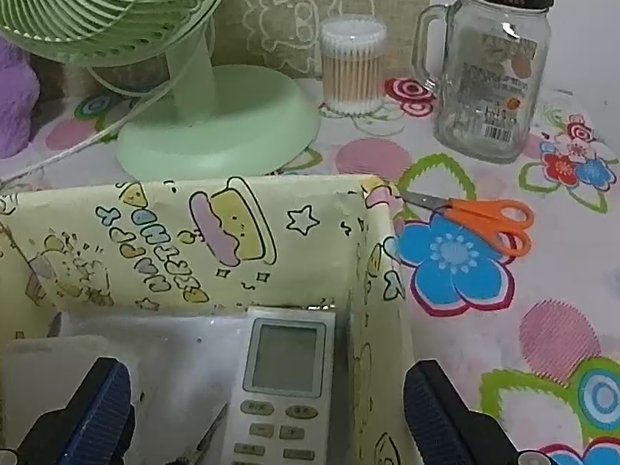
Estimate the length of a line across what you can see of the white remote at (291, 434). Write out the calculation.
Physical size ≈ 4.3 cm
Opposite edges: (225, 427), (328, 438)
Size in pixels = √((328 - 225)² + (438 - 427)²) = 104 px
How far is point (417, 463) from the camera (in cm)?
10.7
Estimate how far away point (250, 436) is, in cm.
18.6
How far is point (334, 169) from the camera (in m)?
0.344
